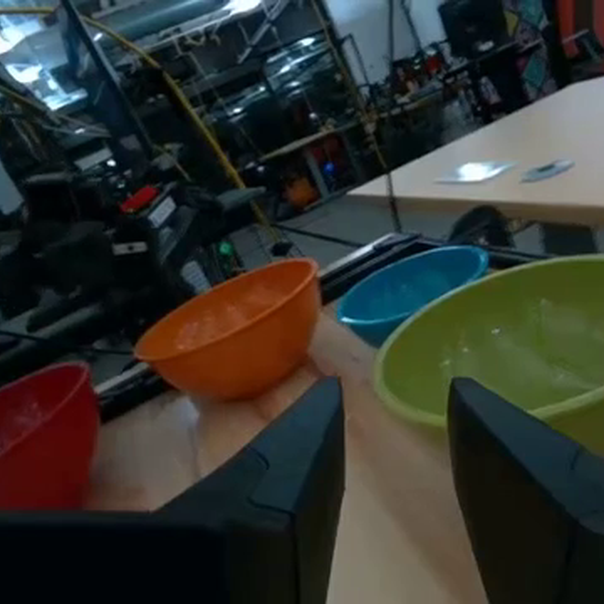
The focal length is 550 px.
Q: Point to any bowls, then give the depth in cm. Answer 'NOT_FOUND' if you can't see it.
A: (391,403), 30.9 centimetres
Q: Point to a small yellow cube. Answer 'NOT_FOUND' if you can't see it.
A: NOT_FOUND
